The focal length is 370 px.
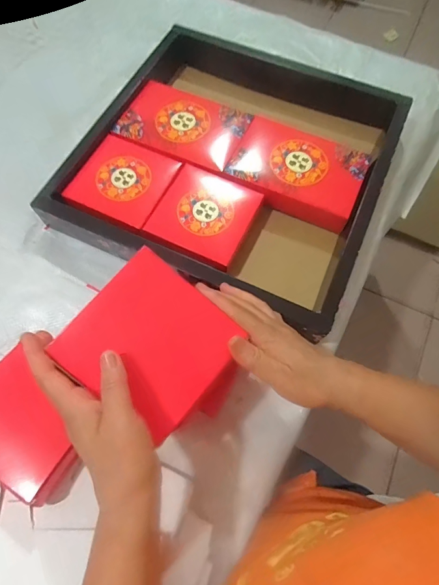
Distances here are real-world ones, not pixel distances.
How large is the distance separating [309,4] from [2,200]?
1.777 meters

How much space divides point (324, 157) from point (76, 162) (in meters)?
0.365

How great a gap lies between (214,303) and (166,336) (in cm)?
5.4

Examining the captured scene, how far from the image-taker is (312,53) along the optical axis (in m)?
0.678

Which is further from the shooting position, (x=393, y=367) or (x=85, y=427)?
(x=393, y=367)

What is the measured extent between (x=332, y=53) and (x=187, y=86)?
10.95 inches

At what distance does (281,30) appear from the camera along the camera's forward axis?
68.9 centimetres

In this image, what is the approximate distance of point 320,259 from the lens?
54.3 centimetres

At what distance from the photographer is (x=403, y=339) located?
1141mm

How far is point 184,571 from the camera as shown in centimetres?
37.8

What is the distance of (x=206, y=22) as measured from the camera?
2.319 ft

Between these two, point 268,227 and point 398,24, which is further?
point 398,24

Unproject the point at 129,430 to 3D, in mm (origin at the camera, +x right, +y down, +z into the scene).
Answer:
(-68, 105, 277)

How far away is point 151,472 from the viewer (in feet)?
0.935

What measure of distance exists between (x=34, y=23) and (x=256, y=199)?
1.930 ft

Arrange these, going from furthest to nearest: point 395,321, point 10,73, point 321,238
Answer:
point 395,321 > point 10,73 > point 321,238

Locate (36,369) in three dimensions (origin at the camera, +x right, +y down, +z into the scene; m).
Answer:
(-0.149, 0.063, 0.297)

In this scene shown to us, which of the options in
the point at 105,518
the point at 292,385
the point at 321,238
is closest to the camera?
the point at 105,518

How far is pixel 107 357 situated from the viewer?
299 millimetres

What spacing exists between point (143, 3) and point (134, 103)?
0.997ft

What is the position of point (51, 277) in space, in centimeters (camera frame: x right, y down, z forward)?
(-23.6, -2.1, 51.6)

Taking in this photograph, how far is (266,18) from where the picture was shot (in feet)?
2.323

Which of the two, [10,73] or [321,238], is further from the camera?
[10,73]
